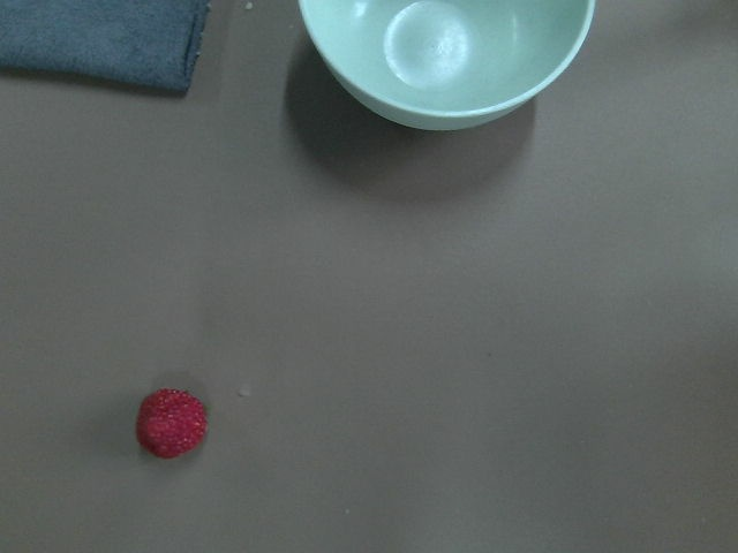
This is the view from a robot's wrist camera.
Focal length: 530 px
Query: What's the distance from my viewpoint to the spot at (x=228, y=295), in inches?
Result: ~10.9 inches
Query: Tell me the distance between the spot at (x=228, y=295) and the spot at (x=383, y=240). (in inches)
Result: ~3.4 inches
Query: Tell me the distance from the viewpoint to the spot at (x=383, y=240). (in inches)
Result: ~11.1 inches
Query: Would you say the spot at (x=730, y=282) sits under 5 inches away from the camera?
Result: nope
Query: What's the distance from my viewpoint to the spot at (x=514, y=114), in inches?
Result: ~11.6 inches
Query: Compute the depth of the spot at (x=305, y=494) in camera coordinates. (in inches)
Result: ~10.3 inches
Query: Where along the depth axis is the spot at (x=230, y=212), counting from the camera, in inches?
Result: ~11.2 inches
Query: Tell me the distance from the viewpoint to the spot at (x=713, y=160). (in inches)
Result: ~11.5 inches
